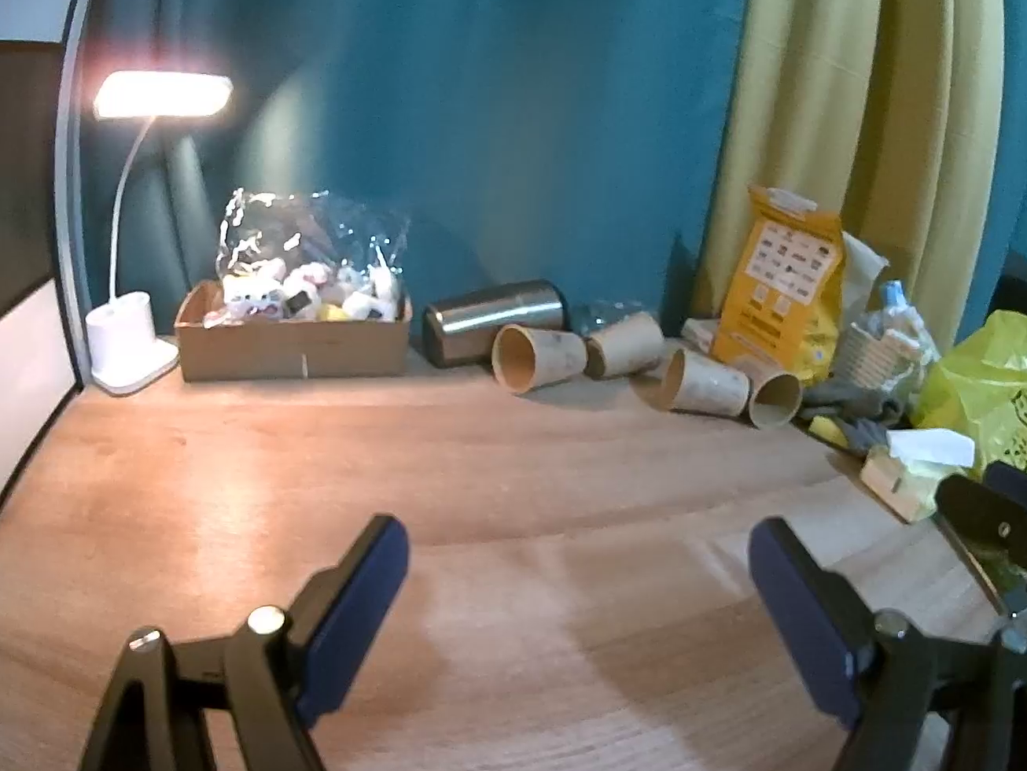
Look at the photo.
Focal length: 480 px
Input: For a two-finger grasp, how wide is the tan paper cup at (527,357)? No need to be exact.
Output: 60 millimetres
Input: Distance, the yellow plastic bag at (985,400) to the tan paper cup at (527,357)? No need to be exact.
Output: 545 millimetres
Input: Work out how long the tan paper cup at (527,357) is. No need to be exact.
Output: 102 millimetres
